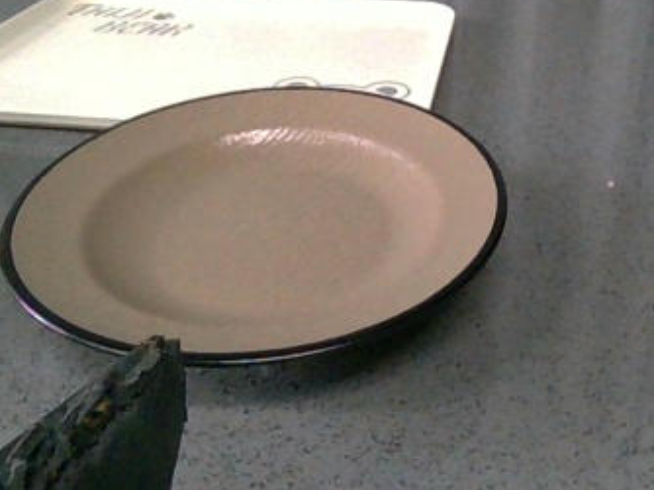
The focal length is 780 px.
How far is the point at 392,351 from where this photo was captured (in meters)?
0.340

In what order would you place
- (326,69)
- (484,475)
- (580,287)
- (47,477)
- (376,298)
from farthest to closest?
(326,69)
(580,287)
(376,298)
(484,475)
(47,477)

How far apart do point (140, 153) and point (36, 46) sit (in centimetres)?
30.2

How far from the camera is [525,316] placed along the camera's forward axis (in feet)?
1.158

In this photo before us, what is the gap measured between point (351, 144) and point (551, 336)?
0.156 metres

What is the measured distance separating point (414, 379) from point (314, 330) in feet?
0.191

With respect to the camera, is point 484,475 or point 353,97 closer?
point 484,475

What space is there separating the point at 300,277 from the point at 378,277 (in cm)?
3.9

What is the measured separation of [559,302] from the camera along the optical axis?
35.9 cm

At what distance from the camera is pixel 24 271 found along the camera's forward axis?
328mm

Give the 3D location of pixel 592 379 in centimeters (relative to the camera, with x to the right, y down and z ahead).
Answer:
(11.0, 5.6, 31.8)

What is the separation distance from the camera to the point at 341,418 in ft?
1.021

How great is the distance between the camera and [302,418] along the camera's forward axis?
313 millimetres

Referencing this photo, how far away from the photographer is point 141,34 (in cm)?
67.5

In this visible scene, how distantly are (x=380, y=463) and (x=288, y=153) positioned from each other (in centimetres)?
20.0

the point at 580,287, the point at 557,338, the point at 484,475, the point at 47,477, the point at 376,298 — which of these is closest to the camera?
the point at 47,477

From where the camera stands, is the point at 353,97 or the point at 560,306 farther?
the point at 353,97

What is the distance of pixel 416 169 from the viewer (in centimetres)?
39.7

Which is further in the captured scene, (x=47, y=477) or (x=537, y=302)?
(x=537, y=302)

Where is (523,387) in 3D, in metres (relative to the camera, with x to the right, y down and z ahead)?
(0.081, 0.058, 0.318)

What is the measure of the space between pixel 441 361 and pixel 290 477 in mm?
82

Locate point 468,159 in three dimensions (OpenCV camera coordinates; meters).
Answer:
(0.070, -0.042, 0.377)

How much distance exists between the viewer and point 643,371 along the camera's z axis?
12.55 inches
